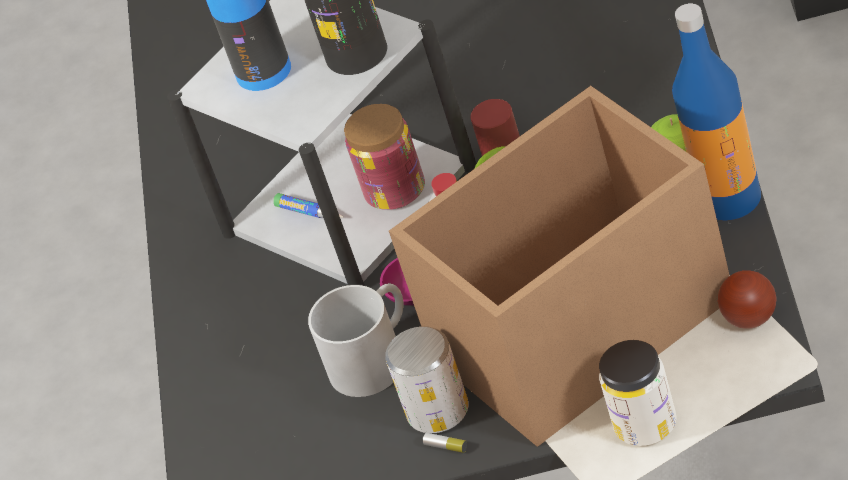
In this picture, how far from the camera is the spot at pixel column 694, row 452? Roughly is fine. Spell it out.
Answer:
Four hundred thirty centimetres
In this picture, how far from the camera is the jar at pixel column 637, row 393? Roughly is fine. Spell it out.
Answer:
Three hundred twenty centimetres
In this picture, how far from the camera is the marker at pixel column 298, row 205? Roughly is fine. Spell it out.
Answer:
Three hundred sixty-two centimetres
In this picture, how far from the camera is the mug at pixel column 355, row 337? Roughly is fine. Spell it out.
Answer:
Three hundred forty-seven centimetres
